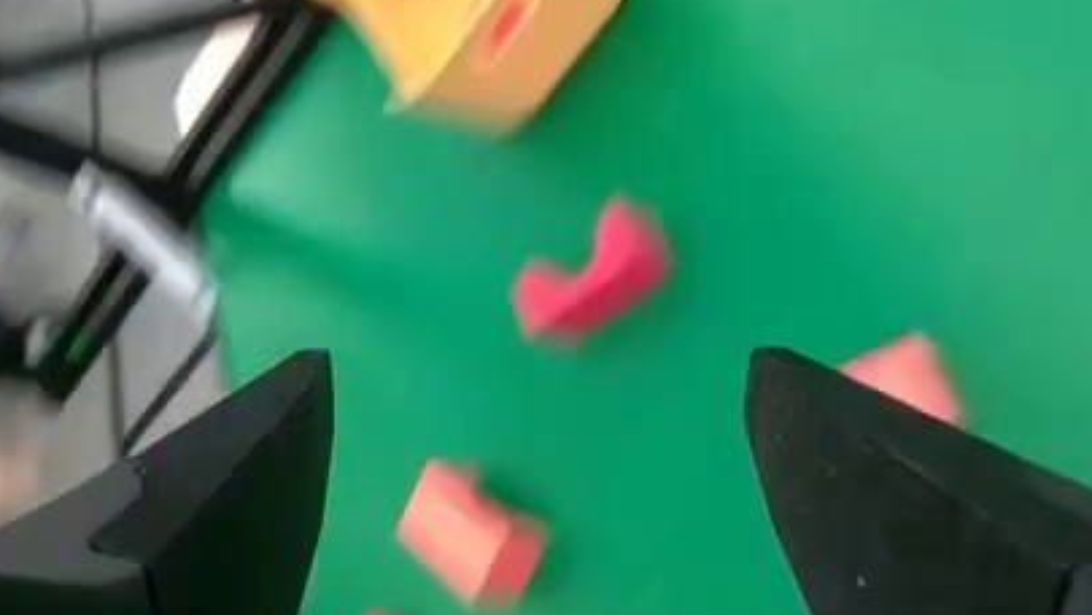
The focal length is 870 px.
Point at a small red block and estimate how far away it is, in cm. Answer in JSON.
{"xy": [564, 306], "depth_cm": 38.7}
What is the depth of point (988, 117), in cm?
30.6
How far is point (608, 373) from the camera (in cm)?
39.3
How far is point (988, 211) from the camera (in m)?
0.30
